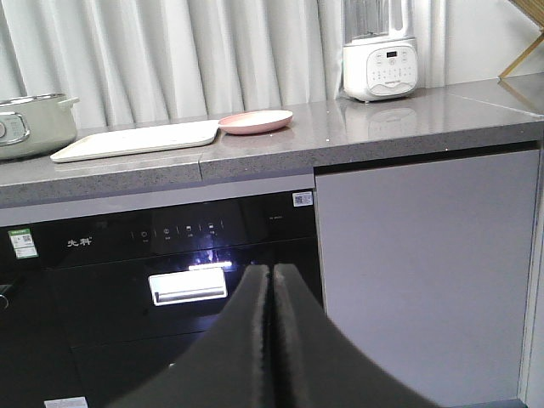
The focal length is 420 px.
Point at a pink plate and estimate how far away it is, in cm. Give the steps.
Location: (269, 122)
Edges: (218, 126), (291, 118)
Span in the image = sqrt((291 - 218)^2 + (126 - 118)^2) = 73 px
Physical span ≈ 18.2 cm
Distance = focal length * physical span / span in the image = 420 * 18.2 / 73 = 104.7 cm
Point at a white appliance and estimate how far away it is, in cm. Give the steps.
Location: (380, 54)
Edges: (343, 50), (416, 50)
Span in the image = 416 - 343 = 73 px
Physical span ≈ 21.0 cm
Distance = focal length * physical span / span in the image = 420 * 21.0 / 73 = 120.8 cm
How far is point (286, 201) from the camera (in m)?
0.888
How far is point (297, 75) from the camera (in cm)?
142.9
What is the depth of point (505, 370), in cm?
106.0
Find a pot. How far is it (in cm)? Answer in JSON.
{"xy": [36, 123], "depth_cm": 103.3}
